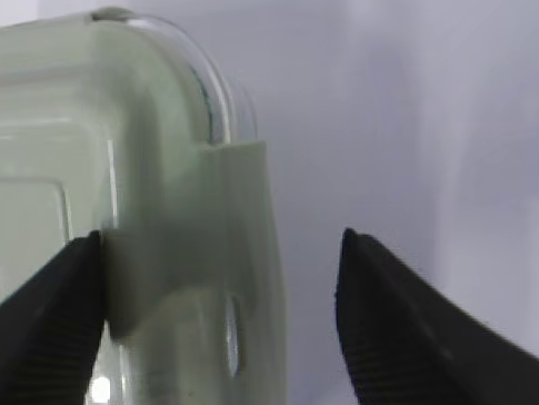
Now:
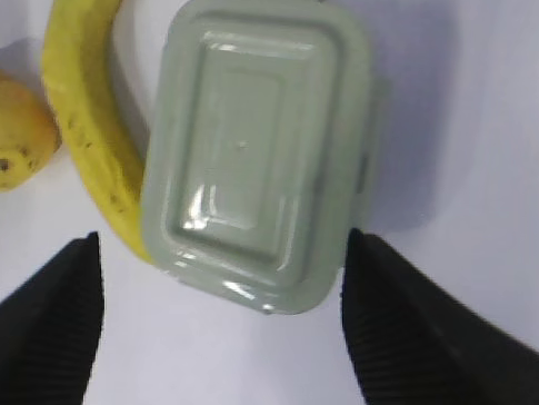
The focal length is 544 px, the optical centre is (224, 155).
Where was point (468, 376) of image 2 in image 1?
on the gripper
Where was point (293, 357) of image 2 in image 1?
out of view
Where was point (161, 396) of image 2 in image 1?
out of view
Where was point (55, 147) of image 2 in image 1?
out of view
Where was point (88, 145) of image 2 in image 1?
out of view
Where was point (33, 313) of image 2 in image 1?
on the gripper
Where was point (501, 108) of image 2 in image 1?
hidden
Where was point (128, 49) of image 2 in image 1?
out of view
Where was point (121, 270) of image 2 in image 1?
out of view
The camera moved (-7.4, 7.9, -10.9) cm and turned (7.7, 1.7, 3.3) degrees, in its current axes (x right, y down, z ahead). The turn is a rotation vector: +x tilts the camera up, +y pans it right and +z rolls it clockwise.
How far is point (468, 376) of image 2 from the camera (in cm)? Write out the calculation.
Same point in image 1: it moves with the camera, so can't triangulate
Estimated depth: about 6.9 cm
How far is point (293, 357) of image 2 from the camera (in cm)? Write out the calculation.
Same point in image 1: out of view, so can't triangulate
Estimated depth: about 29.9 cm
